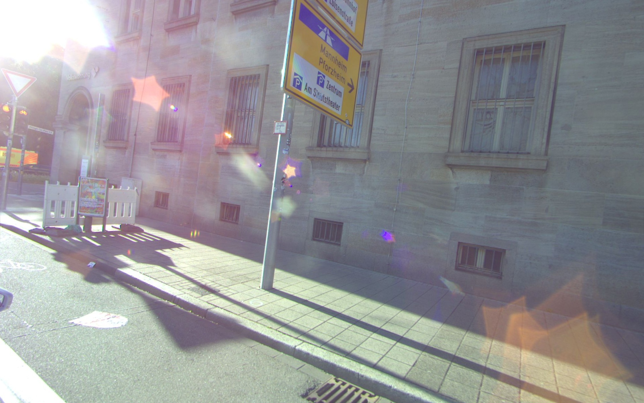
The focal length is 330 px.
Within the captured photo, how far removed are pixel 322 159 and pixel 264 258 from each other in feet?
8.66

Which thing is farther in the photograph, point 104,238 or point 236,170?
point 236,170

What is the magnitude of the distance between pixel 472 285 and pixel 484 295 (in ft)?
0.83

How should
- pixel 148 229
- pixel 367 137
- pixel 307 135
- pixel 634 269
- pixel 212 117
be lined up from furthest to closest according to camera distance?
pixel 212 117
pixel 148 229
pixel 307 135
pixel 367 137
pixel 634 269

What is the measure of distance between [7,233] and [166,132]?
534 centimetres

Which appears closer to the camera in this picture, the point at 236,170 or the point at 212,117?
the point at 236,170

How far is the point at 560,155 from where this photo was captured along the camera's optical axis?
5.63m

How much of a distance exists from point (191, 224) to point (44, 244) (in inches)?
159

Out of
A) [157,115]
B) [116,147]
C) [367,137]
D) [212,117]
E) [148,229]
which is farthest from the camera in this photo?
[116,147]

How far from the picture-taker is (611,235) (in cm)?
523

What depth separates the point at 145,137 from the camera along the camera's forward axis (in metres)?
12.1

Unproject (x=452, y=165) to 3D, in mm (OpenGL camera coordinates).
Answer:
(2523, 838, -6457)

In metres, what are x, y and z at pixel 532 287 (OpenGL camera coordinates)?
(3.61, -1.29, -5.73)

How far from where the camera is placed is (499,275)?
6145 millimetres

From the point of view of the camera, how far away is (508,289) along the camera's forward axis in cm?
590

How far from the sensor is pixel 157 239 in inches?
318

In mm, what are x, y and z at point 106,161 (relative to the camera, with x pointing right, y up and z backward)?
(-8769, 1923, -13406)

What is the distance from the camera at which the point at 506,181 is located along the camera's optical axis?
19.7ft

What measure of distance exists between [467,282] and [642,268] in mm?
2494

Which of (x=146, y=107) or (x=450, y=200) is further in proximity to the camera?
(x=146, y=107)

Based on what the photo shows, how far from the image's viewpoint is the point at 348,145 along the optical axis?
8.08 meters

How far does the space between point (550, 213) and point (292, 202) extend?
5438mm

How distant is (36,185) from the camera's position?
917 inches
